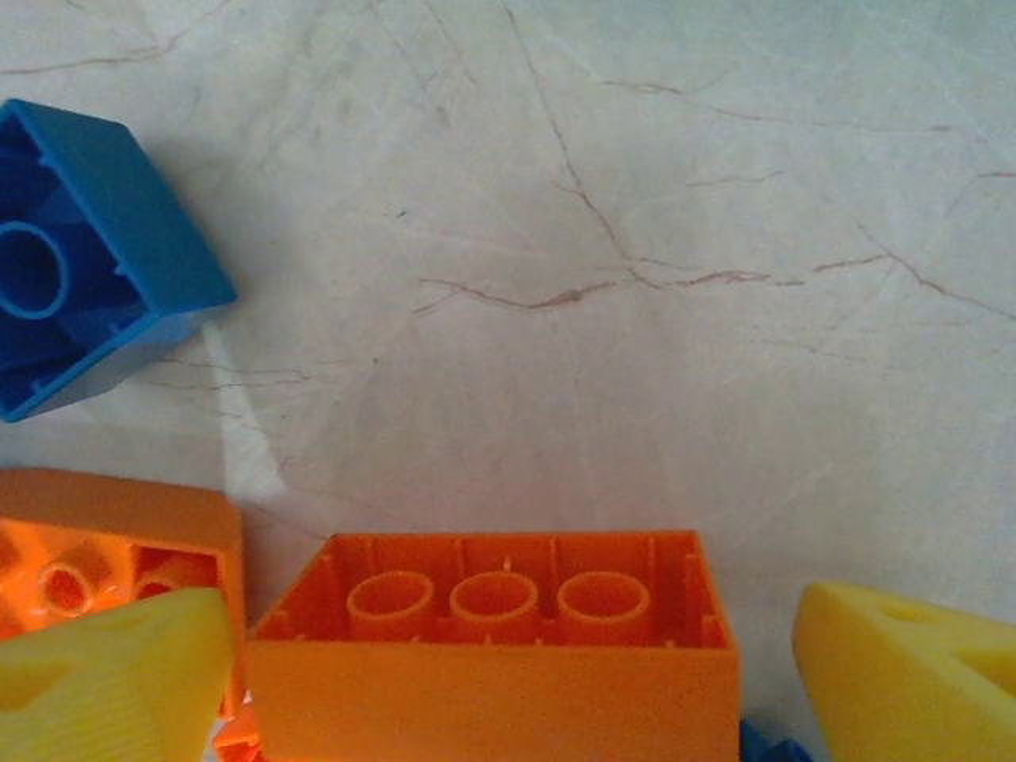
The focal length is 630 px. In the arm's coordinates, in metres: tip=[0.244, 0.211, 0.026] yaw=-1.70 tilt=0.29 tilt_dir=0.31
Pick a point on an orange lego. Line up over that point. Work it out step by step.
Orange lego: at (410, 646)
Where the gripper would land: (510, 618)
Error right in the picture ≈ -0.012 m
Error up in the picture ≈ 0.005 m, after correcting for the viewing angle (in raw pixels, the point is below the landing spot)
Picture right, in the arm's axes = (cos(yaw), sin(yaw)) = (cos(-1.70), sin(-1.70)) = (-0.129, -0.992)
Picture up, in the arm's axes = (-sin(yaw), cos(yaw)) = (0.992, -0.129)
Move = error right · picture right + error up · picture up = -0.012 · (-0.129, -0.992) + 0.005 · (0.992, -0.129) = (0.007, 0.011) m
Goal = tip + move = (0.244, 0.211) + (0.007, 0.011) = (0.251, 0.222) m
Length of the move = √(0.007² + 0.011²) = 0.013 m
Lined up to begin with (within 0.02 m)? 0.013 < 0.02, so yes
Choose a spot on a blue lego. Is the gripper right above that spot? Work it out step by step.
Blue lego: at (111, 277)
Where the gripper would land: (510, 618)
Error right in the picture ≈ -0.056 m
Error up in the picture ≈ 0.050 m
Picture right, in the arm's axes = (cos(yaw), sin(yaw)) = (cos(-1.70), sin(-1.70)) = (-0.129, -0.992)
Picture up, in the arm's axes = (-sin(yaw), cos(yaw)) = (0.992, -0.129)
Move = error right · picture right + error up · picture up = -0.056 · (-0.129, -0.992) + 0.050 · (0.992, -0.129) = (0.057, 0.049) m
Goal = tip + move = (0.244, 0.211) + (0.057, 0.049) = (0.301, 0.260) m
Length of the move = √(0.057² + 0.049²) = 0.075 m
Lined up (within 0.02 m)? 0.075 ≥ 0.02, so no
